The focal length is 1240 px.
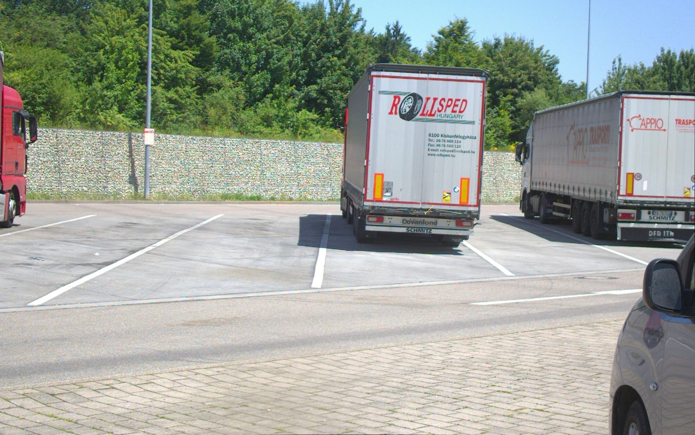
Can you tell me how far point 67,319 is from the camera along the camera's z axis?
46.0 feet

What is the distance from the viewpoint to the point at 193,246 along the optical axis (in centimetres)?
2578

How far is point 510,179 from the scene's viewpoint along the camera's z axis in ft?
212

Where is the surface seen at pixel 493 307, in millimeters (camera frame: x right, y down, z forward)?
(1917, 1212, 16064)

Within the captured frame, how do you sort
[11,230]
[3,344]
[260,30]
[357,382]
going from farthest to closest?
[260,30] > [11,230] > [3,344] > [357,382]

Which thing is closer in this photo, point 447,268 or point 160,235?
point 447,268

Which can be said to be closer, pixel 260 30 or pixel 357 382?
pixel 357 382

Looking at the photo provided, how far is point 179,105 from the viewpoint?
52.0 metres

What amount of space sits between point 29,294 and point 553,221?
29.0 metres

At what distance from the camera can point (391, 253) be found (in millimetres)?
26163

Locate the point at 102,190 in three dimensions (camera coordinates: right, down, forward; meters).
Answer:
(-9.15, -0.86, 46.87)

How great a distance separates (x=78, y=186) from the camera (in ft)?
152

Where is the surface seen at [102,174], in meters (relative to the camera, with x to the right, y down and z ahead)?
(-9.20, -1.45, 47.06)

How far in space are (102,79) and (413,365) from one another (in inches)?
1737

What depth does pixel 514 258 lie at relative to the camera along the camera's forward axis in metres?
26.5

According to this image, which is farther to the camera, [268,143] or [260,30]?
[260,30]

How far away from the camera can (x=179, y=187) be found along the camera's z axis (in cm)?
4942

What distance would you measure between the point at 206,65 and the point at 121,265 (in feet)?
118

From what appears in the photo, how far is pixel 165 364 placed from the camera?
34.1 ft

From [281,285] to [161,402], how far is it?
37.3 ft

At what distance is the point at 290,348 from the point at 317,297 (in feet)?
19.7

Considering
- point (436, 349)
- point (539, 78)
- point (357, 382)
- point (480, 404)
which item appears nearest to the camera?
point (480, 404)

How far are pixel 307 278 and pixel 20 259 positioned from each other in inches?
202
